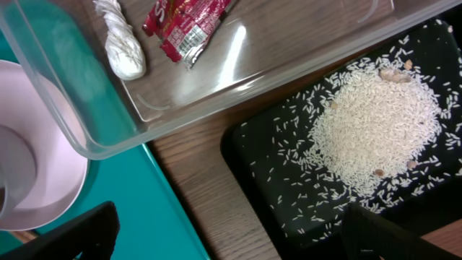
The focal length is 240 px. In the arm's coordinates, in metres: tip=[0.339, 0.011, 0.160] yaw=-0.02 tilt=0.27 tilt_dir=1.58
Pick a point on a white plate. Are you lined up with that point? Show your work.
White plate: at (26, 116)
Going straight down, the gripper lands at: (231, 136)
Offset right in the picture ≈ -0.229 m
Offset up in the picture ≈ 0.020 m
Picture right, in the arm's axes = (cos(yaw), sin(yaw)) = (cos(-0.02), sin(-0.02)) = (1.000, -0.020)
Picture up, in the arm's axes = (-sin(yaw), cos(yaw)) = (0.020, 1.000)
Move = offset right × picture right + offset up × picture up = -0.229 × (1.000, -0.020) + 0.020 × (0.020, 1.000) = (-0.229, 0.025) m
Target = tip + move = (0.339, 0.011) + (-0.229, 0.025) = (0.110, 0.036) m
Length of the move = √((-0.229)² + 0.025²) = 0.230 m
Lined up (within 0.02 m)? 0.230 ≥ 0.02, so no
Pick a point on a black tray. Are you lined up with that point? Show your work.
Black tray: at (427, 211)
Going straight down, the gripper lands at: (231, 136)
Offset right in the picture ≈ 0.213 m
Offset up in the picture ≈ -0.077 m
Picture right, in the arm's axes = (cos(yaw), sin(yaw)) = (cos(-0.02), sin(-0.02)) = (1.000, -0.020)
Picture up, in the arm's axes = (-sin(yaw), cos(yaw)) = (0.020, 1.000)
Move = offset right × picture right + offset up × picture up = 0.213 × (1.000, -0.020) + (-0.077) × (0.020, 1.000) = (0.211, -0.081) m
Target = tip + move = (0.339, 0.011) + (0.211, -0.081) = (0.550, -0.070) m
Length of the move = √(0.211² + (-0.081)²) = 0.226 m
Lined up (within 0.02 m)? 0.226 ≥ 0.02, so no
